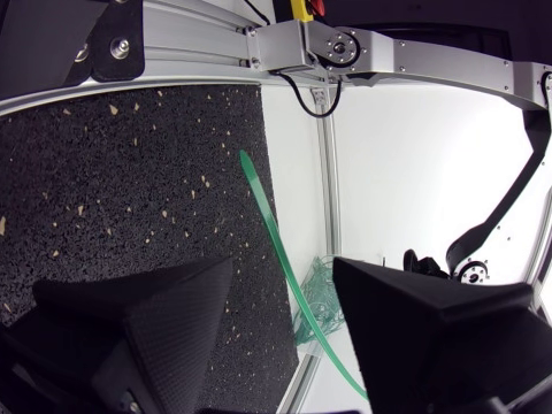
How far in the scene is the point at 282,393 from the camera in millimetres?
457

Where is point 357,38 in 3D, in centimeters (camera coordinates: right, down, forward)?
(8.2, -17.1, 21.7)

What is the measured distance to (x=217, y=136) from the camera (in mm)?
260

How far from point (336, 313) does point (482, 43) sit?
9.441 ft

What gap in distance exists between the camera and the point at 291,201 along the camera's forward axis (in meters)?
0.503

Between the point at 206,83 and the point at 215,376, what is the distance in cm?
32.3

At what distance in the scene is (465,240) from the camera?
9.74 inches

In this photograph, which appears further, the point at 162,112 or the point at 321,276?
the point at 321,276

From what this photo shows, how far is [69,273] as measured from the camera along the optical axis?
0.120 meters

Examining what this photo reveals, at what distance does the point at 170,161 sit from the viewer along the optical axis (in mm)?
203

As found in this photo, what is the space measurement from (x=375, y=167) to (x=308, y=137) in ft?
0.761

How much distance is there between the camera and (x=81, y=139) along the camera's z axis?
125mm

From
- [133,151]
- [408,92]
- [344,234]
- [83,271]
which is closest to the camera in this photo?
[83,271]

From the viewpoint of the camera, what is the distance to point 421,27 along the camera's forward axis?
1.791 m

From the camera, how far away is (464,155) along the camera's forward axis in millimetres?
578

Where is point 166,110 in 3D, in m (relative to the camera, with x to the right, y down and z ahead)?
(-0.091, -0.078, 0.191)

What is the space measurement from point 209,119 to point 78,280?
18.9cm

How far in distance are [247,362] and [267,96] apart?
1.330ft

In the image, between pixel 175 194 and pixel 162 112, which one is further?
pixel 175 194

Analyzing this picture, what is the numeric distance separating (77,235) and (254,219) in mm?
234

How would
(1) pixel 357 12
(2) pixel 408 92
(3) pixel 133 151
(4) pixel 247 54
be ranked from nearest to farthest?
(3) pixel 133 151 → (4) pixel 247 54 → (2) pixel 408 92 → (1) pixel 357 12

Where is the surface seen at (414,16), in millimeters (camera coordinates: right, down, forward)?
(1336, -1838, 1768)

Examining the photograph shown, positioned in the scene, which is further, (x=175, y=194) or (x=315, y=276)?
(x=315, y=276)
